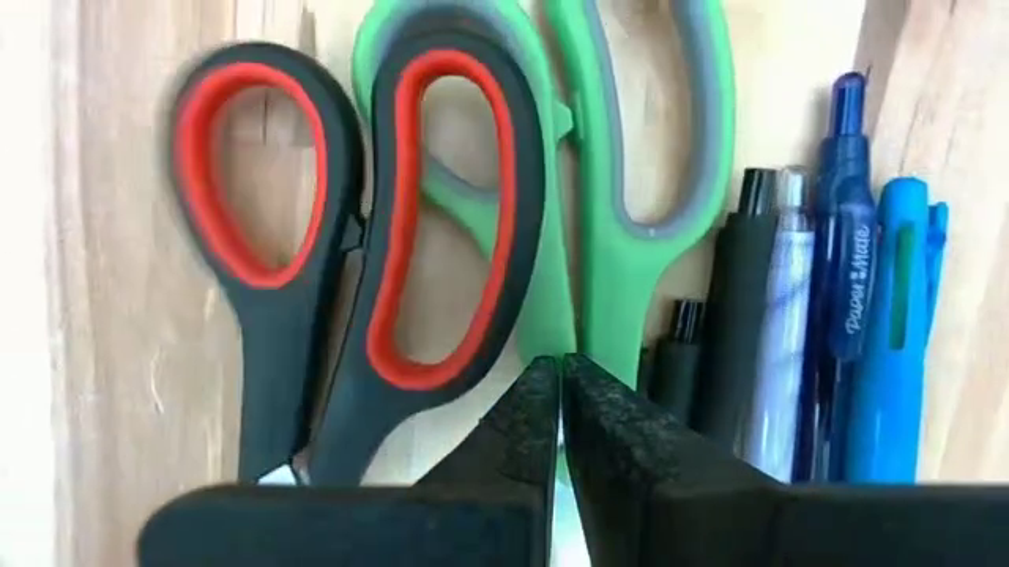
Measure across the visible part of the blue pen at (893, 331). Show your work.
Actual size ~ 1.3 cm
Edge pixels: (868, 328), (928, 335)
Size in pixels = sqrt((928 - 868)**2 + (335 - 328)**2) = 60 px
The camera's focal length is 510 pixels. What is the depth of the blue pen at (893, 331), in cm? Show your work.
Distance = focal length * actual size / size in pixels = 510 * 1.3 / 60 = 11.1 cm
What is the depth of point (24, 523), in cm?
11.5
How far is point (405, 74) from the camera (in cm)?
9.0
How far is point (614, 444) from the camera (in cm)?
6.9
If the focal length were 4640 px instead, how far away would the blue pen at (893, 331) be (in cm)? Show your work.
Distance = focal length * actual size / size in pixels = 4640 * 1.3 / 60 = 100.5 cm
